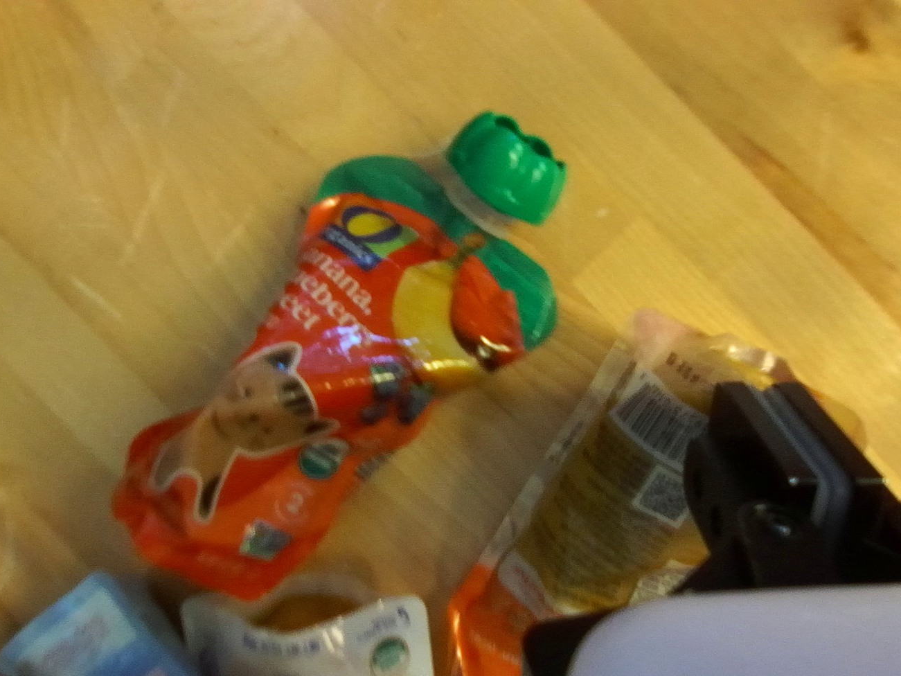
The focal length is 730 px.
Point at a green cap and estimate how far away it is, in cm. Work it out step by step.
Pixel: (504, 162)
Opposite edges: (461, 131), (556, 202)
Size in the image = sqrt((556 - 461)^2 + (202 - 131)^2) = 119 px
Real size ≈ 2.9 cm
Depth = focal length * real size / size in the image = 730 * 2.9 / 119 = 17.8 cm
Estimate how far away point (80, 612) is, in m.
0.186
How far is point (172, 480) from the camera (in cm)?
17.0
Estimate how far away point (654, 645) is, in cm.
7.6
